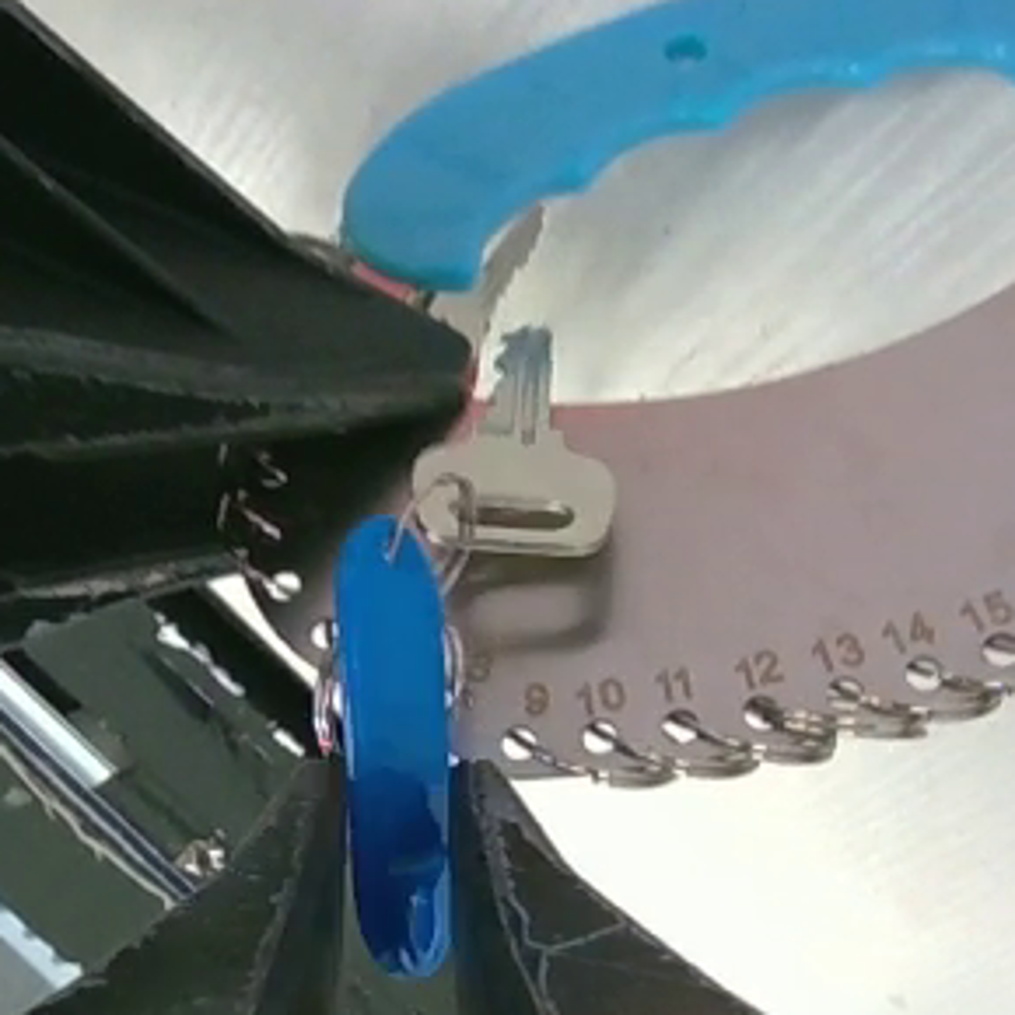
Q1. With pixel rows counted downward from the top edge, which has the larger row number, the blue handle at 873,12 or the blue key tag at 390,642?
A1. the blue key tag

Q2. If we cropped this photo down to only its right half, would the blue handle at 873,12 still be in it?
A2. yes

Q3. To tow the blue handle at 873,12 closer to the centre of the photo, which side of it should the rope be tied to, right or left?
A3. left

Q4. With view-space z negative in front of the camera, would the blue key tag at 390,642 or the blue handle at 873,12 have a z of greater magnitude? Answer the blue key tag at 390,642 or the blue handle at 873,12.
A4. the blue handle

Q5. To make 'the blue key tag at 390,642 is ___ the camera than the blue handle at 873,12' true, which would you put in the blank, closer to or farther from?
A5. closer to

